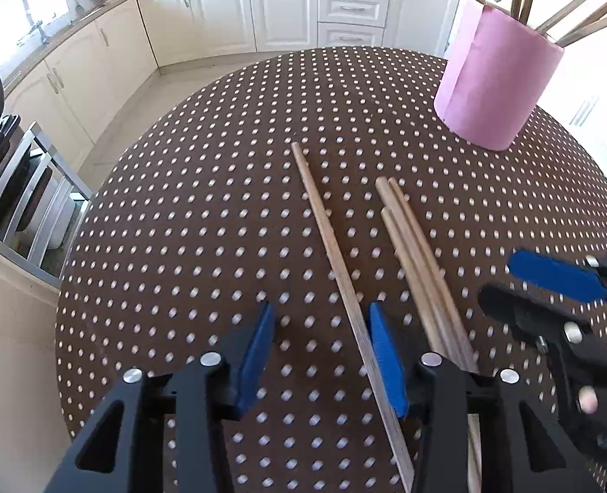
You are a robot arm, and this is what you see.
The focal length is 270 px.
The estimated depth of the surface at (268, 87) from the camera is 20.9 centimeters.
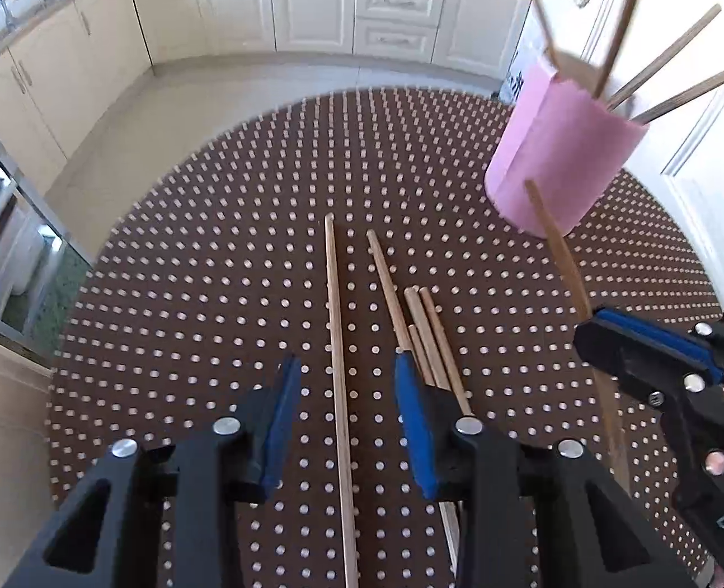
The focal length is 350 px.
The estimated depth of the surface at (444, 83) from the camera is 145.7 centimeters.
